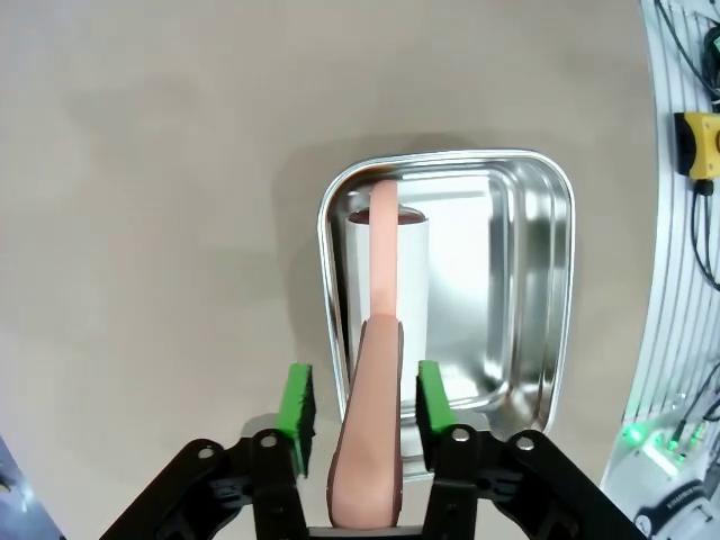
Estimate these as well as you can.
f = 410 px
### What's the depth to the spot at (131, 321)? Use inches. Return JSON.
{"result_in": 9.6}

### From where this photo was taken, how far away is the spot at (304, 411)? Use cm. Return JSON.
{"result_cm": 12.0}

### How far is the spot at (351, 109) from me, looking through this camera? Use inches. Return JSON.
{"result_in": 8.6}

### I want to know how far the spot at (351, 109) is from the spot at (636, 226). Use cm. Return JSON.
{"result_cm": 21.7}

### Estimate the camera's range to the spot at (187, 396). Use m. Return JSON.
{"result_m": 0.262}

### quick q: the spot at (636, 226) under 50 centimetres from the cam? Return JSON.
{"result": true}

